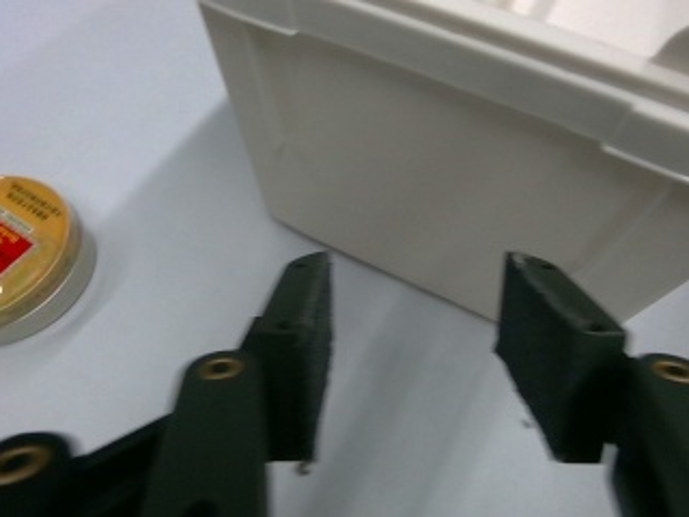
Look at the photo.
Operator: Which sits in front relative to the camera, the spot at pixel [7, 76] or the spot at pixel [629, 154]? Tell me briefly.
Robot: The spot at pixel [629, 154], by the look of it.
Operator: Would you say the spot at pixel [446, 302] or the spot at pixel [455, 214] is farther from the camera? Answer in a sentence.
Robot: The spot at pixel [446, 302] is the more distant one.
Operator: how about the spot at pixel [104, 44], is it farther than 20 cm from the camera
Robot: Yes
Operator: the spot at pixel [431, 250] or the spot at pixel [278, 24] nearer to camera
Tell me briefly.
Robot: The spot at pixel [278, 24], by the look of it.
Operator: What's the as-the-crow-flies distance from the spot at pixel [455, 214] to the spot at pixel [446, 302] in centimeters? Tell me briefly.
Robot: Estimated: 6.8 cm.
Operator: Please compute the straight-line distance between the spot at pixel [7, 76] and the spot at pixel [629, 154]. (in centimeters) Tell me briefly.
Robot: Just about 32.1 cm.
